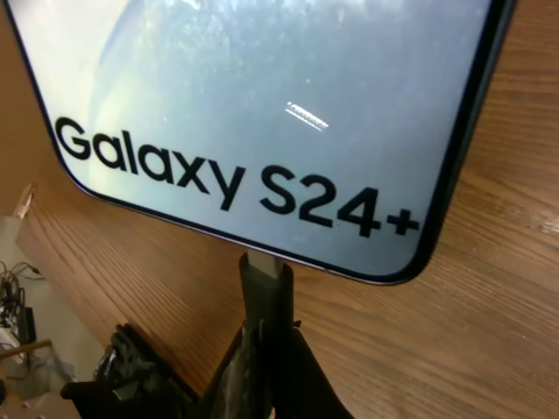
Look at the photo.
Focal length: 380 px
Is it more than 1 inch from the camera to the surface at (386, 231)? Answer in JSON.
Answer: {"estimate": true}
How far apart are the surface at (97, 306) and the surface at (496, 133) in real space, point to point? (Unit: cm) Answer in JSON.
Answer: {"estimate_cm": 59.7}
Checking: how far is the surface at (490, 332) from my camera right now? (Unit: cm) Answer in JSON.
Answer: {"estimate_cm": 32.0}
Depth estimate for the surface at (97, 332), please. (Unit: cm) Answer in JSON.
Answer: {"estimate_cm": 59.0}
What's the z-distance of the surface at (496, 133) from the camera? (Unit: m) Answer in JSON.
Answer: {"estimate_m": 0.343}
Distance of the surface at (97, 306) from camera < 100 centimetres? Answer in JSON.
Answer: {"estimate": true}
